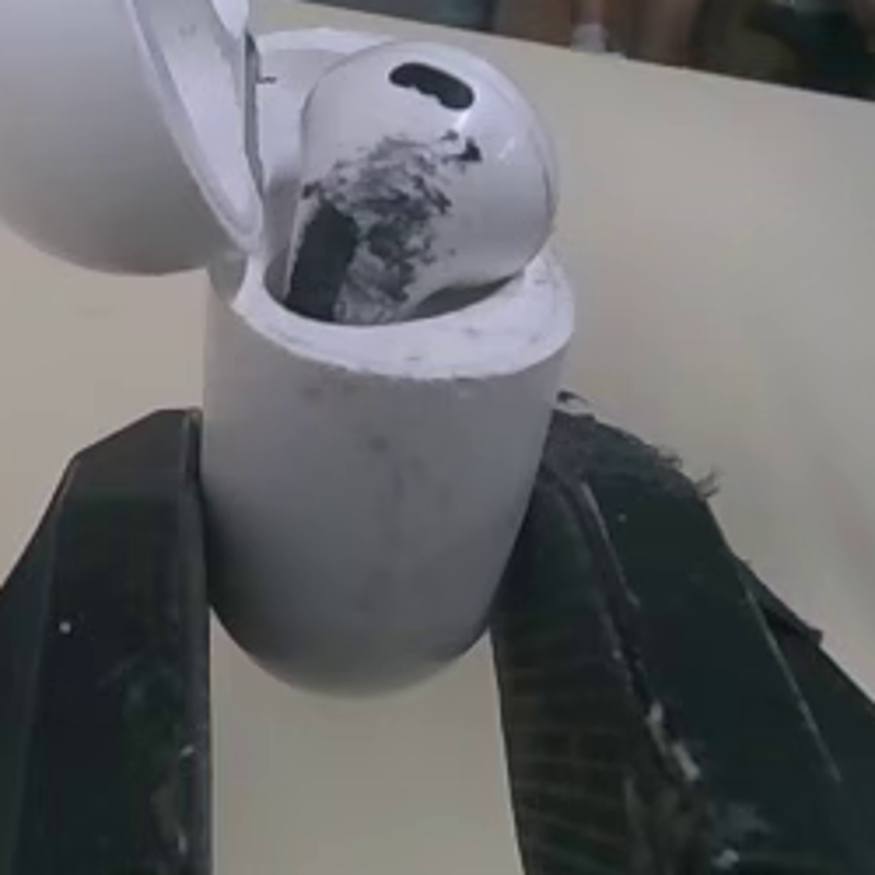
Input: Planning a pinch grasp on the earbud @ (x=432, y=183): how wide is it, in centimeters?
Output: 1.3
